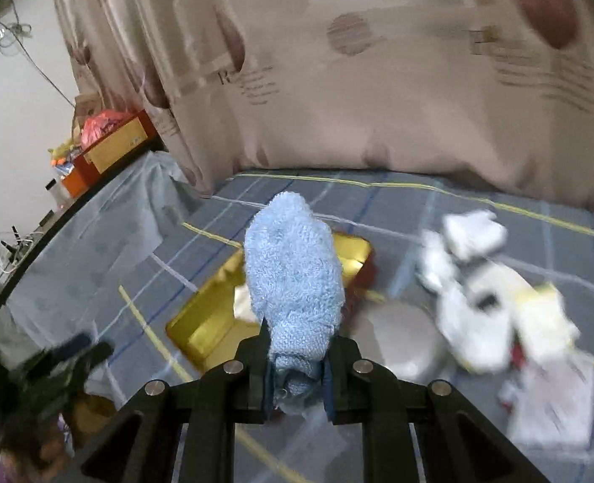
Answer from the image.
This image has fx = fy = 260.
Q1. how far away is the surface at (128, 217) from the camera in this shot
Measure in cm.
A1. About 82.7 cm

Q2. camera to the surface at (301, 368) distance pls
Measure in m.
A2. About 0.087 m

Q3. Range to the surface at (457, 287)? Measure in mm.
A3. About 232 mm

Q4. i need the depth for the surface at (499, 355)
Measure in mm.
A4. About 159 mm

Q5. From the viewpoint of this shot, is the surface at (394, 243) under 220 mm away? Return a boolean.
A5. False

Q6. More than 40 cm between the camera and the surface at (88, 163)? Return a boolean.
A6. True

